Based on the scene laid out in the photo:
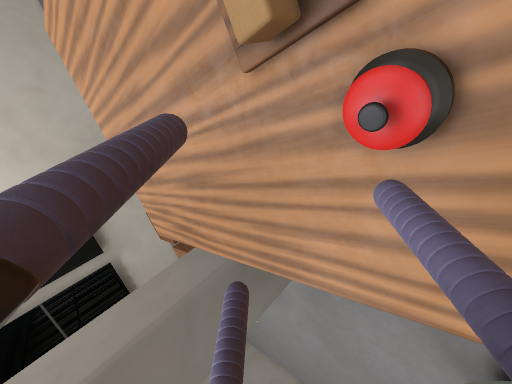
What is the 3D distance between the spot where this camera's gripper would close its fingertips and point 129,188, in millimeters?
86

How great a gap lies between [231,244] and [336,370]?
2.521 metres

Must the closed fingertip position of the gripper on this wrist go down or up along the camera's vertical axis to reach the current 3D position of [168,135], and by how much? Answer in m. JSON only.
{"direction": "up", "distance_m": 0.033}

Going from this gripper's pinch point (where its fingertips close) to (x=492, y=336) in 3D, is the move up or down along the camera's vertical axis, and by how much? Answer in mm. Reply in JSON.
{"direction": "down", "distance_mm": 25}

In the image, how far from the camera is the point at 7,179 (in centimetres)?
327.4

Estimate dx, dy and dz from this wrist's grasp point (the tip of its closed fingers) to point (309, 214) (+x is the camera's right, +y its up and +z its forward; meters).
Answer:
(0.095, -0.032, 0.306)

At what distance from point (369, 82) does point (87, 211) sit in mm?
260

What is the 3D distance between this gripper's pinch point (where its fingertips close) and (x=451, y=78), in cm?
23.0

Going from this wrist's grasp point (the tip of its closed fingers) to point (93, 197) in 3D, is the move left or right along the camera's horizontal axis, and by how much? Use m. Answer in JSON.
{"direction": "left", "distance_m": 0.041}

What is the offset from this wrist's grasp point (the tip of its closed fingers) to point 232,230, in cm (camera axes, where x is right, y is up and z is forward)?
(-7.4, -10.2, 55.4)

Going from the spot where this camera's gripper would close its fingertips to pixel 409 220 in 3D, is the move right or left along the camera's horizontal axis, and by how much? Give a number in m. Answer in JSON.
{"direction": "right", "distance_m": 0.056}

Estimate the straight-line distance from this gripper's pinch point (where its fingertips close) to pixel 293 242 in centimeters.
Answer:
40.0

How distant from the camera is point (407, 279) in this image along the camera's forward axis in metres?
0.365

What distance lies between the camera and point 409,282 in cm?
36.5

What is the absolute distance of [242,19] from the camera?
0.875ft

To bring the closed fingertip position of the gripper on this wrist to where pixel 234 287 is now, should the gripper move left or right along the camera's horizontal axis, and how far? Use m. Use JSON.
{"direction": "left", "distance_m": 0.020}

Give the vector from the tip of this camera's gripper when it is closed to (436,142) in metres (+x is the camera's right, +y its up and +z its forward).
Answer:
(0.192, 0.065, 0.121)

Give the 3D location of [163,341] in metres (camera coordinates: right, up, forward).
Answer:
(-0.408, -0.659, 1.050)

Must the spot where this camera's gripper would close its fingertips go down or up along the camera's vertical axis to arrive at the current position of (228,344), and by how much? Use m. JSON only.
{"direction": "down", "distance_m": 0.071}

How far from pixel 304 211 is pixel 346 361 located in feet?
8.059
